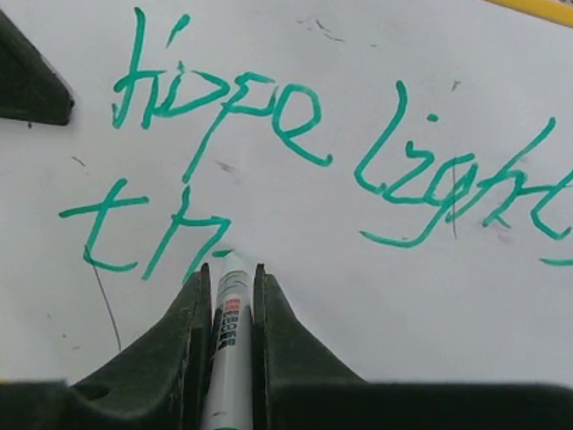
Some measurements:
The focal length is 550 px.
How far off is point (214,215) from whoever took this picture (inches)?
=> ~7.9 in
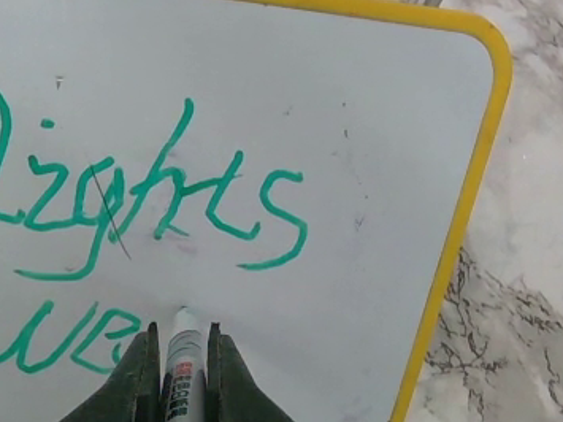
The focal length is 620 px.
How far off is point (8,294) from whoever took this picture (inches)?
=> ~7.5 in
